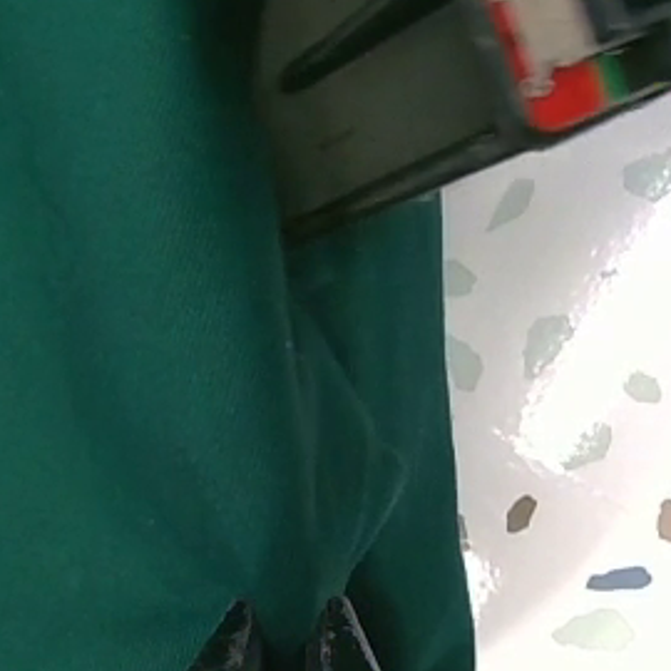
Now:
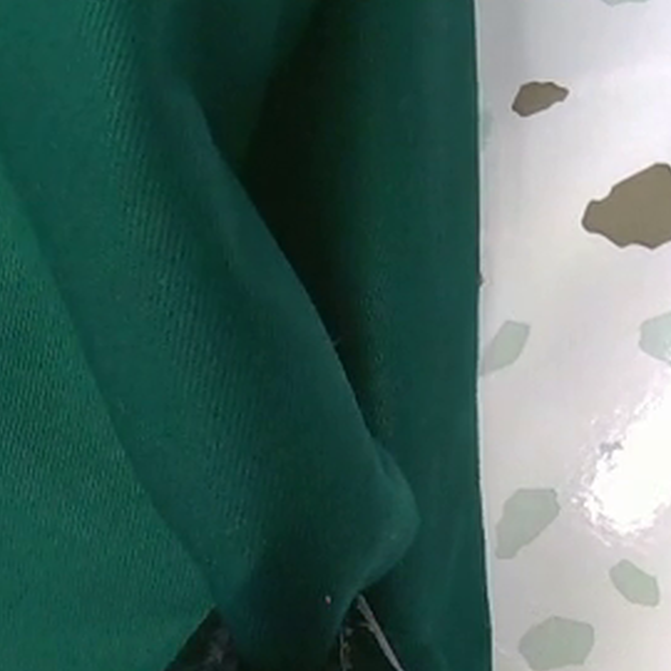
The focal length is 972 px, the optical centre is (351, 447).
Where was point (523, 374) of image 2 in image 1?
[531, 222]
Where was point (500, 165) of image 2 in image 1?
hidden
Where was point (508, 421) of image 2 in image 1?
[524, 262]
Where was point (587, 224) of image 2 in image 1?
hidden
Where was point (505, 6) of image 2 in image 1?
out of view
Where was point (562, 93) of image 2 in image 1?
out of view
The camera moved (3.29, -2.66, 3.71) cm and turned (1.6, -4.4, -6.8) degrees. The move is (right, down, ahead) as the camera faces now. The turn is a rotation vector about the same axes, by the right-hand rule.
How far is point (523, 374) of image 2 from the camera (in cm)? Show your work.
Same point in image 1: (531, 222)
Lens distortion: small
Without the rotation = (531, 222) rotated by (-1.6, 4.4, 6.8) degrees = (632, 274)
Shift in x = 632 - 523 = 109 px
Pixels from centre = 632 - 351 = 281 px
Depth = (focal length * move right - pixels from centre * move ahead) / shift = (972 * 3.29 - 281 * 3.71) / 109 = (3197.88 - 1042.51) / 109 = 2155.37 / 109 = 19.8 cm
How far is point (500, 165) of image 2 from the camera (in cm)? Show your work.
Same point in image 1: hidden, so can't triangulate
Depth ≈ 18.5 cm
